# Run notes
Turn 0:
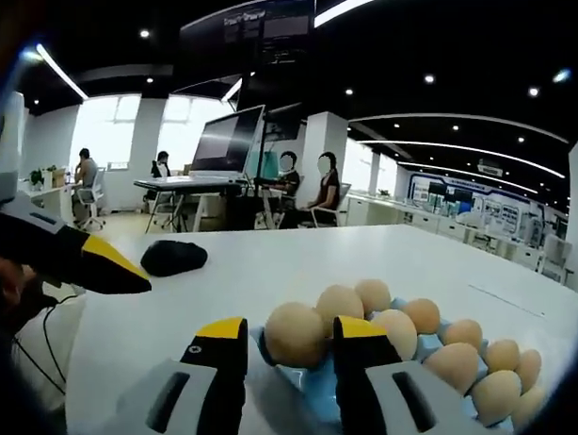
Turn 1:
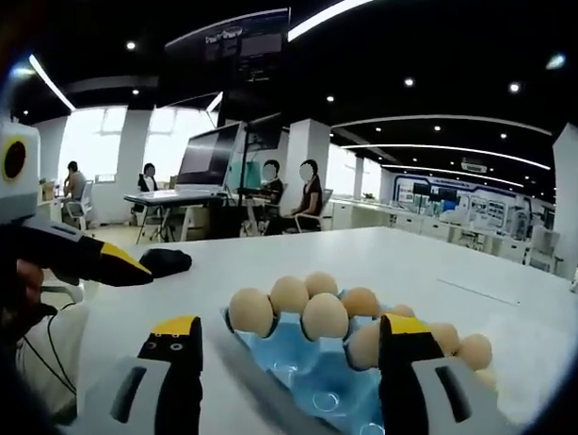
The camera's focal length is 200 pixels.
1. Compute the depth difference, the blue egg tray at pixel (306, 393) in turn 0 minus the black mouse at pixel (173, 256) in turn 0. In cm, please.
-15.4
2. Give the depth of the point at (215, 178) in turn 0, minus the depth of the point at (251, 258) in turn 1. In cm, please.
16.5
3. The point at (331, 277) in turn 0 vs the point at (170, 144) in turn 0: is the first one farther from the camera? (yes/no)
No.
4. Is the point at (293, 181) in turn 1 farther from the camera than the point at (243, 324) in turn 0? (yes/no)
Yes.
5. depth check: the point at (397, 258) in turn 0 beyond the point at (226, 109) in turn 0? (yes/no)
No.
